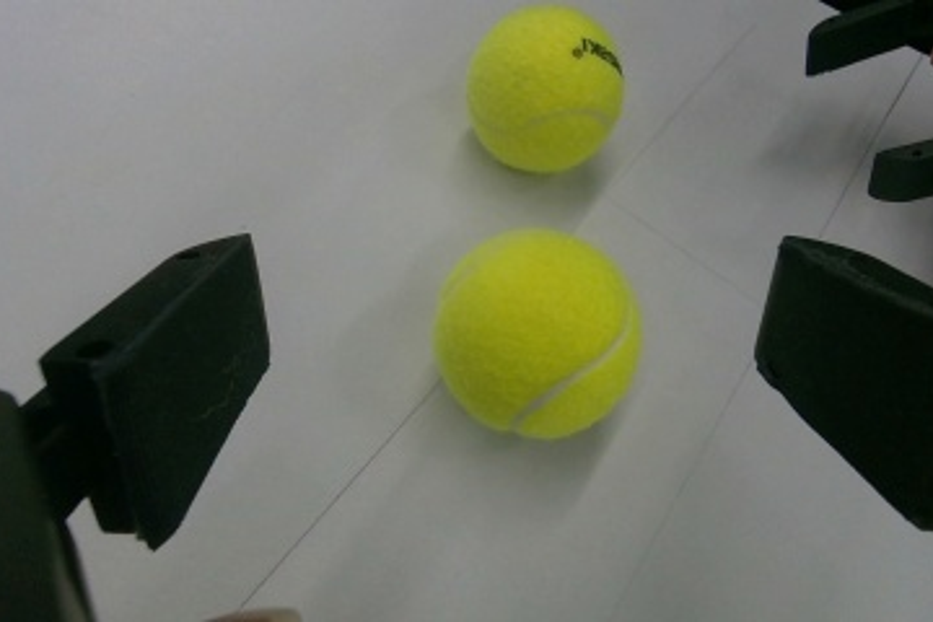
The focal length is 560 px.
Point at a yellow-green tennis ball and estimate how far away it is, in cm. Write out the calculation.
Pixel: (542, 66)
Edge pixels: (467, 89), (623, 89)
Span in pixels = 623 - 467 = 156 px
Actual span ≈ 6.2 cm
Distance = focal length * actual span / span in pixels = 560 * 6.2 / 156 = 22.3 cm
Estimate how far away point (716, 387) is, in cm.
22.4
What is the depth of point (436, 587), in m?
0.17
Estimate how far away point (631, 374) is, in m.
0.17
